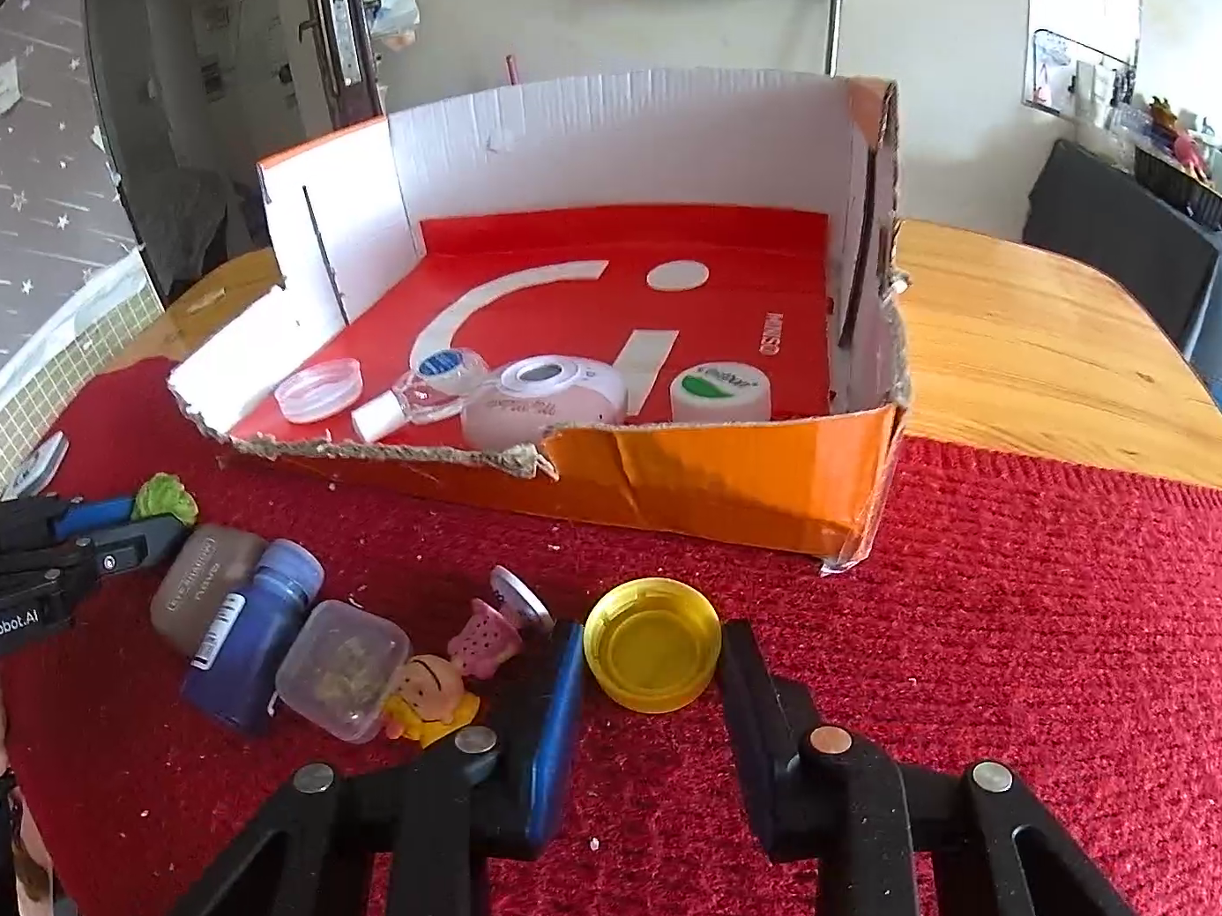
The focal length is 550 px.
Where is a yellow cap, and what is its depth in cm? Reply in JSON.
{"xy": [654, 633], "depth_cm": 12.1}
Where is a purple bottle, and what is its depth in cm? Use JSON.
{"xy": [257, 621], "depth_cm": 11.7}
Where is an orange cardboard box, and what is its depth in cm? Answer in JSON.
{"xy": [757, 139], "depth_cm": 23.2}
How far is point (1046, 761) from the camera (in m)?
0.096
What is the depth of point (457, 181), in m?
0.283
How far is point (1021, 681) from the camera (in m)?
0.113
